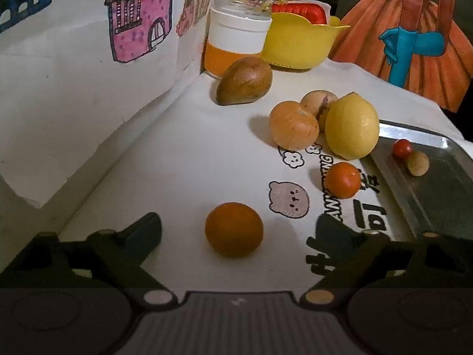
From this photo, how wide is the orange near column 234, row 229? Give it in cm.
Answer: 3.3
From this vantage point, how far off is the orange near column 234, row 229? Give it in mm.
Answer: 145
